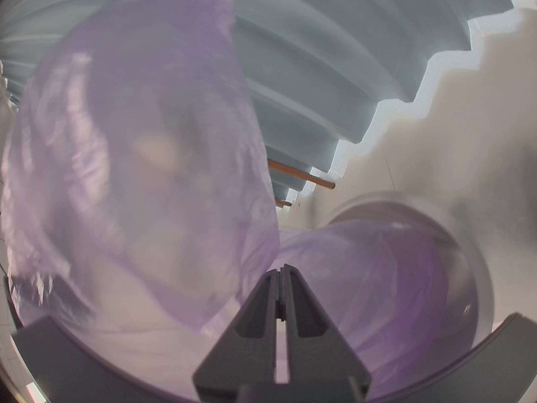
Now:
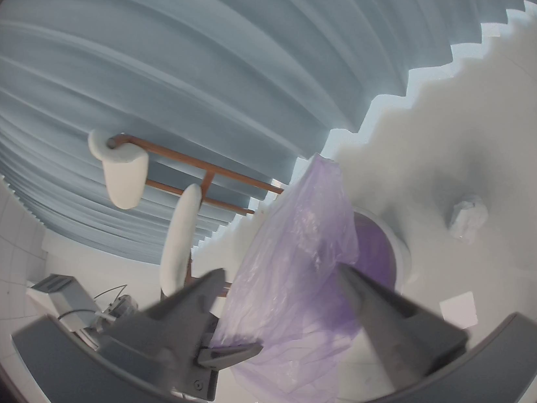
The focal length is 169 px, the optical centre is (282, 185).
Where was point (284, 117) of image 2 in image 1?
[314, 86]
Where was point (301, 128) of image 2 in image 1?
[338, 99]
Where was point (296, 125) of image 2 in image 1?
[331, 95]
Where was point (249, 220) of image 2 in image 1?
[286, 213]
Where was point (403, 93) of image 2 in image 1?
[467, 47]
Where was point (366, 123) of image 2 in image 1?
[423, 88]
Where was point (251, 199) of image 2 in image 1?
[290, 190]
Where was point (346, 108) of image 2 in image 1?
[393, 67]
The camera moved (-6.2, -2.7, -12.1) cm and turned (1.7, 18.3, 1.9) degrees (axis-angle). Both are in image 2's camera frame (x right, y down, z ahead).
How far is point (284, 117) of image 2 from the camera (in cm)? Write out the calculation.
In image 1: (314, 86)
Lens distortion: too large to triangulate
Depth by eye ≈ 53.8 cm
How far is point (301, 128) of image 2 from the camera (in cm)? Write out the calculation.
In image 1: (338, 99)
Lens distortion: too large to triangulate
Depth by eye ≈ 58.5 cm
